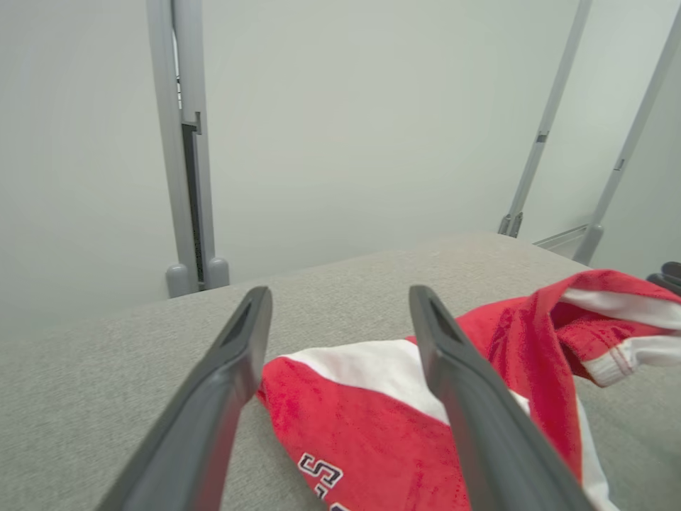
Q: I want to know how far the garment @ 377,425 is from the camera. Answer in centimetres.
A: It's 17.4 centimetres away.
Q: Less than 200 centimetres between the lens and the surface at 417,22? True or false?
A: true
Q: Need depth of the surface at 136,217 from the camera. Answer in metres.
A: The surface at 136,217 sits about 0.579 metres away.
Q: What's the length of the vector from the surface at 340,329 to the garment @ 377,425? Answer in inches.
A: The distance is about 5.7 inches.
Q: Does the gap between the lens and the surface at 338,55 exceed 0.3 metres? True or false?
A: true
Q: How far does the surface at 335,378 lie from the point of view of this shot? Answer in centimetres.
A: Roughly 20.1 centimetres from the viewpoint.
